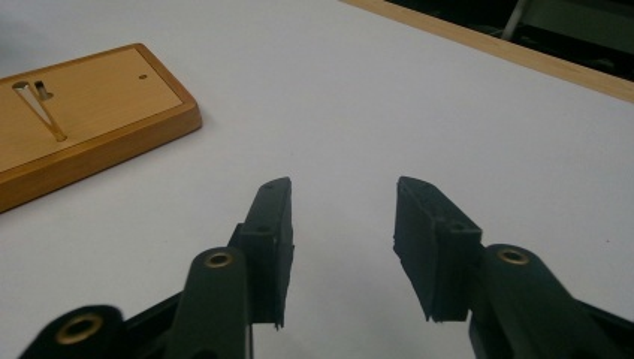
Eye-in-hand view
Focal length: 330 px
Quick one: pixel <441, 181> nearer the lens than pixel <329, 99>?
yes
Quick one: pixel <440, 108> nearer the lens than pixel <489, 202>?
no
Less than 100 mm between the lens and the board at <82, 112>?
no
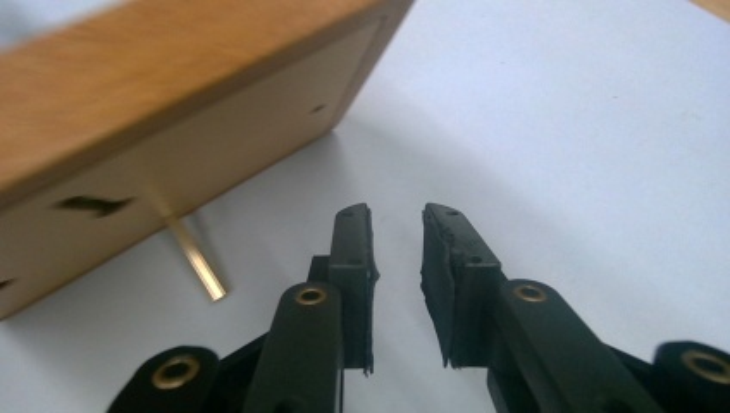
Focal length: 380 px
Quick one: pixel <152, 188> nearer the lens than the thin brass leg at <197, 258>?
yes
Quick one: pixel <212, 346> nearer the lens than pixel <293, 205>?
yes
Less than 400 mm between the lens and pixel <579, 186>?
yes
